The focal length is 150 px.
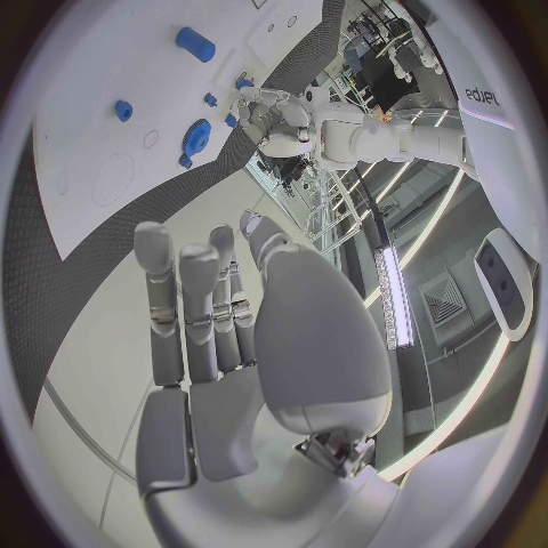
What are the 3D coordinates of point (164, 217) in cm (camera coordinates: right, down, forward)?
(-28.1, -12.3, 35.1)

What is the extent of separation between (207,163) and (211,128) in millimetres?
127

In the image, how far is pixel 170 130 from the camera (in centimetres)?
15.7

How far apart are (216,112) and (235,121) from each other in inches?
2.40

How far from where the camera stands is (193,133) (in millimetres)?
196

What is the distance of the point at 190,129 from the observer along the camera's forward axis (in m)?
0.192

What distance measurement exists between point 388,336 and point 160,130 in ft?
2.596

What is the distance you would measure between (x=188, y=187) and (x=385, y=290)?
0.792 m

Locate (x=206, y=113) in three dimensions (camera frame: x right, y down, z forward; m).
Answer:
(-0.107, -0.220, 0.196)

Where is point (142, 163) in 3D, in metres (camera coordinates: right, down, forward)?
(-0.177, -0.124, 0.151)

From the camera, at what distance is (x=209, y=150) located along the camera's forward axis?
0.312m

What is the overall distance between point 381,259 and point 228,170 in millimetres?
753

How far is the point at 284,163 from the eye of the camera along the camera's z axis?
199.8 centimetres

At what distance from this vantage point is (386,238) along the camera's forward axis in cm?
59.9

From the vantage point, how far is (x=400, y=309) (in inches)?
19.27

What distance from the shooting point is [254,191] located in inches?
55.91

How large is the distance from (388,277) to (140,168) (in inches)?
32.54

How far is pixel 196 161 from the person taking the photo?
30.2 cm
